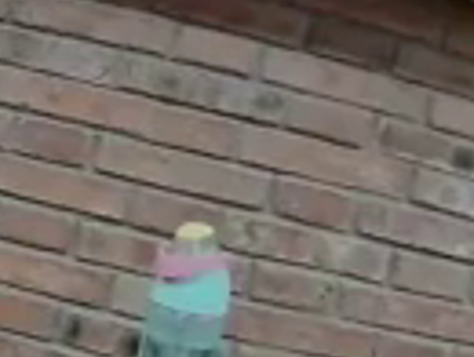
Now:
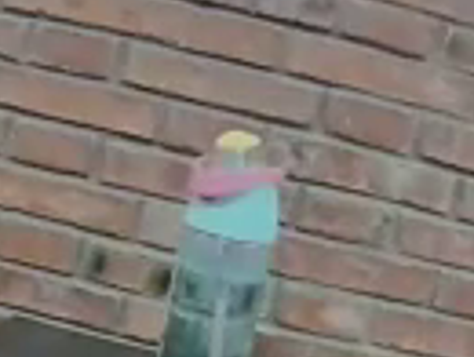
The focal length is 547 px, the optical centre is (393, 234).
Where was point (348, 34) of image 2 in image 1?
[293, 127]
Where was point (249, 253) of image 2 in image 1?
[205, 324]
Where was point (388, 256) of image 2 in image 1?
[332, 321]
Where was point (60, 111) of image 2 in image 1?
[40, 194]
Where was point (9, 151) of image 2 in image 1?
out of view
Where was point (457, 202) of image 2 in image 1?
[392, 272]
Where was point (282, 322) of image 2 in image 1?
out of view
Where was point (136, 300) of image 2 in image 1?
out of view
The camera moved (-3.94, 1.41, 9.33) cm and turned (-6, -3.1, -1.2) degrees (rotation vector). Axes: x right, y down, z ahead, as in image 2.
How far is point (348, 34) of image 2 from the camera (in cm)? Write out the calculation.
In image 1: (293, 127)
Lens distortion: too large to triangulate
Depth by eye ≈ 63.7 cm
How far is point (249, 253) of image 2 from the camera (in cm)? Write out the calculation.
In image 1: (205, 324)
Lens distortion: too large to triangulate
Depth by eye ≈ 43.3 cm
